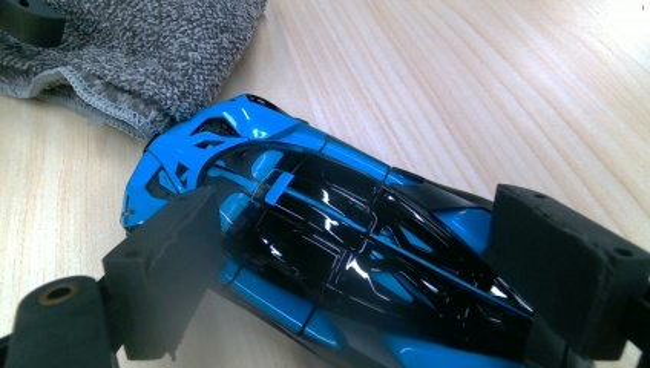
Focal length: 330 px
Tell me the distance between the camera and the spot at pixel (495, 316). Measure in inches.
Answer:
3.2 in
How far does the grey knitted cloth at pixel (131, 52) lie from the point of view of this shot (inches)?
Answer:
5.6 in
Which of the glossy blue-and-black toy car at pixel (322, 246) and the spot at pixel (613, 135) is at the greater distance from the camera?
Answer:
the spot at pixel (613, 135)
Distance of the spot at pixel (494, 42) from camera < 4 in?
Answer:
no
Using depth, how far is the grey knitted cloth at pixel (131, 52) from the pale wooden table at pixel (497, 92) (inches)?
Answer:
6.6 in
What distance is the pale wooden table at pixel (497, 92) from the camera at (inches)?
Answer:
6.3 in
